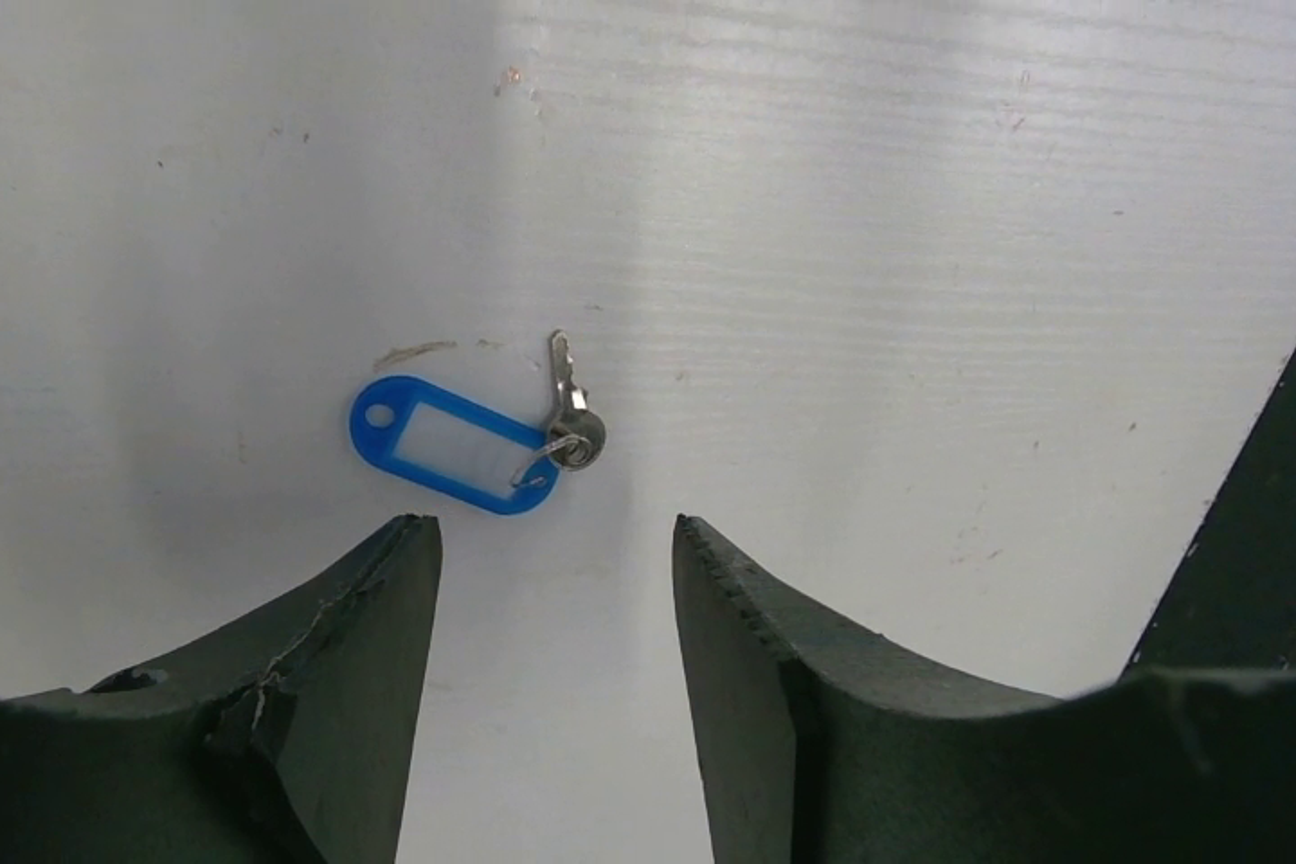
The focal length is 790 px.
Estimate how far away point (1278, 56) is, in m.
0.168
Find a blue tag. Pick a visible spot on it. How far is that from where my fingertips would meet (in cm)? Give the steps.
Where the fingertips would meet: pixel (553, 535), depth ~ 14.9 cm
Blue tag: pixel (420, 427), depth ~ 17.3 cm
Ahead = object depth - fingertip depth = 17.3 - 14.9 = 2.4 cm
Right of the fingertips ~ -3.0 cm
Down from the fingertips ~ -2.1 cm
Straight-line distance = sqrt(ahead**2 + right**2 + down**2) = sqrt(2.4**2 + (-3.0)**2 + (-2.1)**2) = 4.4 cm
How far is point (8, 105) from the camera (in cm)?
13.1
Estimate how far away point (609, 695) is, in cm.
22.3
